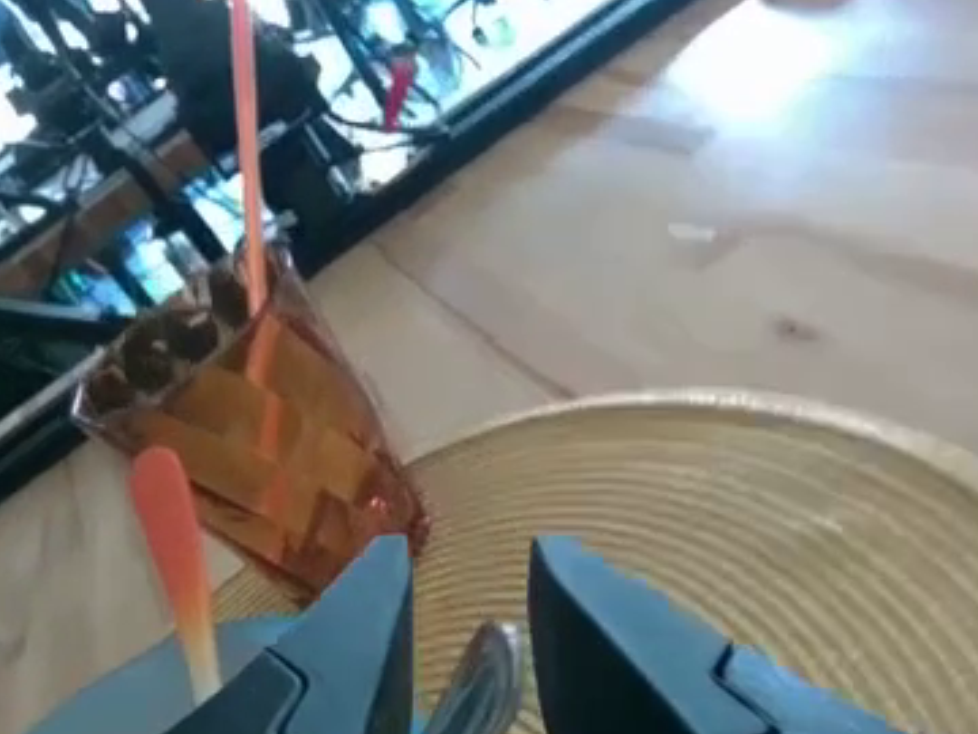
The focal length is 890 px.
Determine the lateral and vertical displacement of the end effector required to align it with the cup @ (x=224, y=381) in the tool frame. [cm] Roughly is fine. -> Left 6 cm, then down 2 cm
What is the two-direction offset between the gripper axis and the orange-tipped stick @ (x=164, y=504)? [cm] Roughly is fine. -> Left 7 cm, then down 4 cm
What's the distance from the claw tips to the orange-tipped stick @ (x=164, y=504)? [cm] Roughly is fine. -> ~14 cm
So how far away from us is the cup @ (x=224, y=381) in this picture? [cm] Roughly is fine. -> ~26 cm
